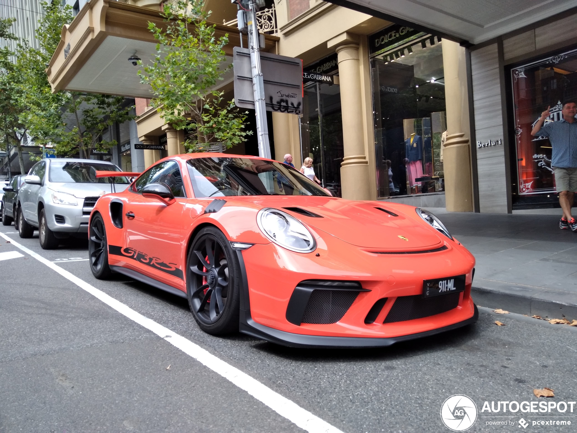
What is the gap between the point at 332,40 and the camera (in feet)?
41.9

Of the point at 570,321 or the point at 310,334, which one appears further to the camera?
the point at 570,321

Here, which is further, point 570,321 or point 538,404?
point 570,321

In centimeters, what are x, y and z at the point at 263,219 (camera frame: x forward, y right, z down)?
(304, -16, 2)

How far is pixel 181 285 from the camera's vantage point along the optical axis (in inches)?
146

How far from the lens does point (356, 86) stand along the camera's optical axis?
1264 centimetres

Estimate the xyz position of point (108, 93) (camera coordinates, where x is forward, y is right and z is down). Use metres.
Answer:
(17.92, -6.76, -4.63)

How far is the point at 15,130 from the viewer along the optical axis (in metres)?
31.4

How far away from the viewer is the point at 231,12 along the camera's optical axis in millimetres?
18672

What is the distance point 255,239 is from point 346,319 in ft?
2.43

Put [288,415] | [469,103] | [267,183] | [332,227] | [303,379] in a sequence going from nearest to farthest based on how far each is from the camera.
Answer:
[288,415] < [303,379] < [332,227] < [267,183] < [469,103]

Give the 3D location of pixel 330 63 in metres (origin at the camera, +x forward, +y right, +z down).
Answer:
(14.27, 1.27, -4.59)

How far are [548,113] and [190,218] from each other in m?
6.92

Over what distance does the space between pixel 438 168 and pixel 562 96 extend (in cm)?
343

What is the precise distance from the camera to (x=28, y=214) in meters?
9.41

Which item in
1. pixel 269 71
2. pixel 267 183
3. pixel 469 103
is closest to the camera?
pixel 267 183

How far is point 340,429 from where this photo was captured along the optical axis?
199 cm

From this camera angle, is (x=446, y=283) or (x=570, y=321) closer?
(x=446, y=283)

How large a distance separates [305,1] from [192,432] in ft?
44.6

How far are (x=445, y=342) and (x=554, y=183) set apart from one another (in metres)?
7.69

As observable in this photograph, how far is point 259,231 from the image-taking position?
2.95 m

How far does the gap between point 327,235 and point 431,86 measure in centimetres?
1032

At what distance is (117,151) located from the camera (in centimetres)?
3062
